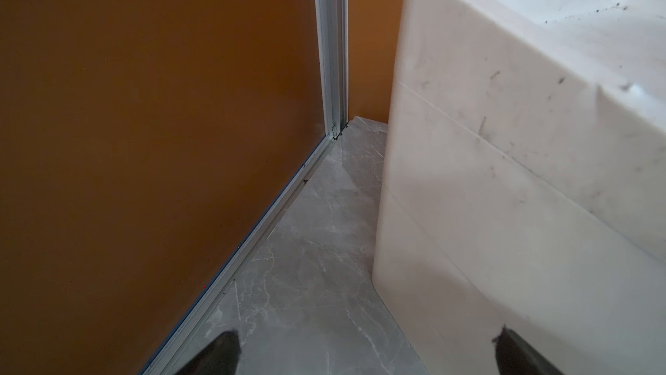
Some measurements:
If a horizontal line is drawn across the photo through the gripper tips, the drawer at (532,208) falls above it.
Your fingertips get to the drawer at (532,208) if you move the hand 6.6 cm right, 3.4 cm up and 3.2 cm forward.
